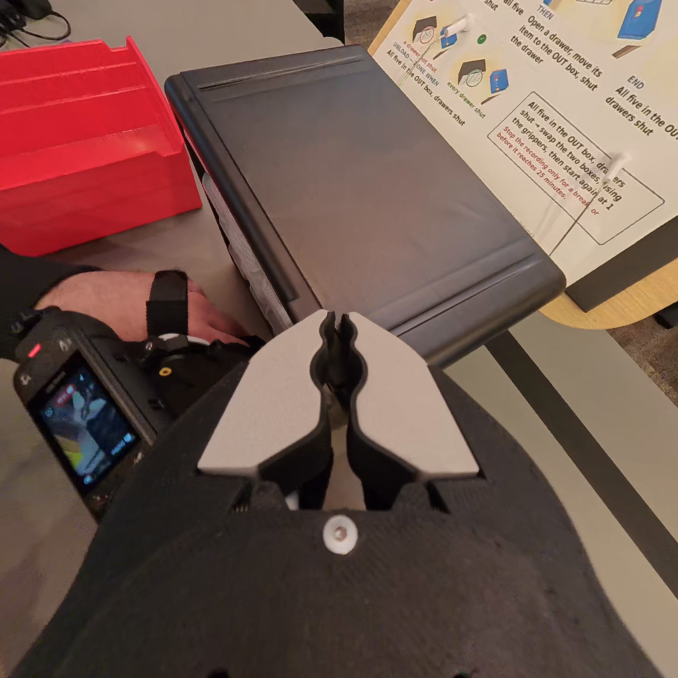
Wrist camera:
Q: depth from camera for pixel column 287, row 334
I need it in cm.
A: 10.8
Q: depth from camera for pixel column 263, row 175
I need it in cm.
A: 17.4
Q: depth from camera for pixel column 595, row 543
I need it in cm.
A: 32.3
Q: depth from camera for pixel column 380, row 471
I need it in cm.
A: 6.9
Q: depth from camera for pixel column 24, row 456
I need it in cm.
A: 29.1
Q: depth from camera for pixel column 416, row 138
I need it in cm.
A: 20.2
